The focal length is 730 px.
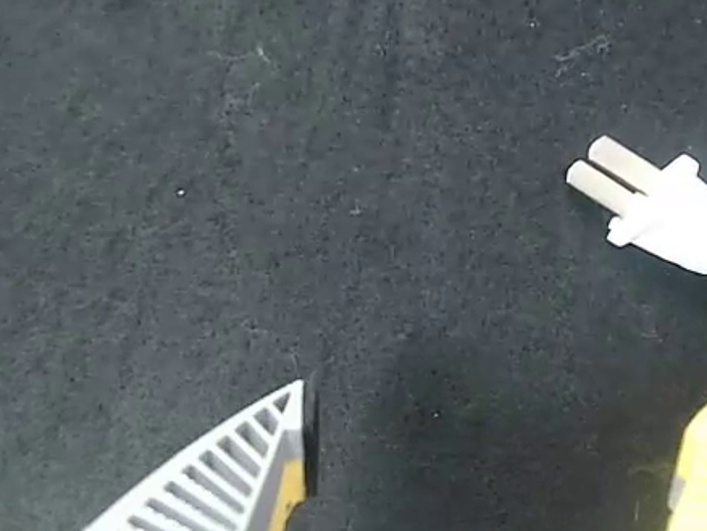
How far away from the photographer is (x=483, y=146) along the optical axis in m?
0.168

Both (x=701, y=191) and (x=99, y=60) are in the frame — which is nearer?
(x=701, y=191)

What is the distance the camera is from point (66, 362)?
0.530ft

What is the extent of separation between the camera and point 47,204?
0.550 ft

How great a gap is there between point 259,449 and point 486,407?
2.52 inches

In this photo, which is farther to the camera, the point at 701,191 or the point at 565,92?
the point at 565,92

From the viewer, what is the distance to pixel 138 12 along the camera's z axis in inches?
6.88

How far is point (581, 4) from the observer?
0.174m

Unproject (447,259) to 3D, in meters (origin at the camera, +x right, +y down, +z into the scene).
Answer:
(0.021, -0.001, 0.164)

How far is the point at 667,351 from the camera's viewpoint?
6.31 inches

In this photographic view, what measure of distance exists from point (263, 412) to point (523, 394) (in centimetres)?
6.6

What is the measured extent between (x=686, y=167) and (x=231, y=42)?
103 mm

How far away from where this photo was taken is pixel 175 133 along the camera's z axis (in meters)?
0.170

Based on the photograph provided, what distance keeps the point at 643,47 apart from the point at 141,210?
0.121 meters

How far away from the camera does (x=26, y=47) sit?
0.174 meters

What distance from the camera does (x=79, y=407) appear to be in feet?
0.524

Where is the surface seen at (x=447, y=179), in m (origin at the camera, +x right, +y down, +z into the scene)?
(0.021, -0.019, 0.167)

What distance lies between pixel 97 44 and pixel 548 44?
0.343 feet

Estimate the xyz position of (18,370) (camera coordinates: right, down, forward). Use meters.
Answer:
(-0.074, 0.023, 0.162)

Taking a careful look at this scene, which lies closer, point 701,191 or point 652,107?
point 701,191

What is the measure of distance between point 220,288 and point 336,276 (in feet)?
0.086
